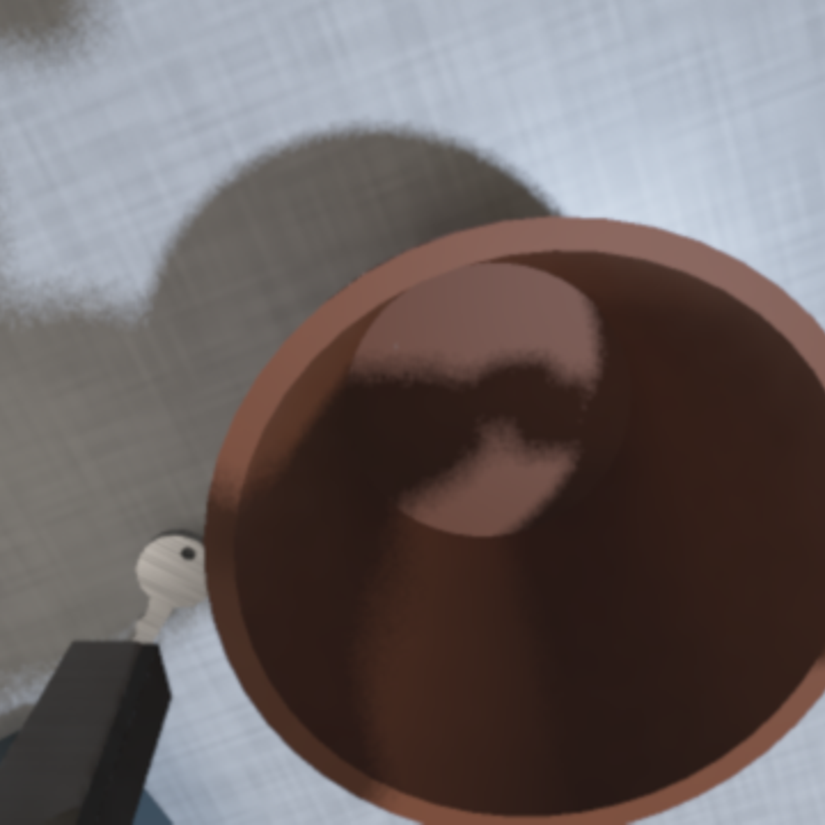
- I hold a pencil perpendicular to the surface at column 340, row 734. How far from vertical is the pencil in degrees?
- 85 deg
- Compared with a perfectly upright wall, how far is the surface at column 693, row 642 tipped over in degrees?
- 8 deg
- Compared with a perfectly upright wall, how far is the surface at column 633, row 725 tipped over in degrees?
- 7 deg
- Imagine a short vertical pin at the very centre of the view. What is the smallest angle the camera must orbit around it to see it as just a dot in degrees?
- 18 deg
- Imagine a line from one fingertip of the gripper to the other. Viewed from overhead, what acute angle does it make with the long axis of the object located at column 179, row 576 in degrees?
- 68 deg
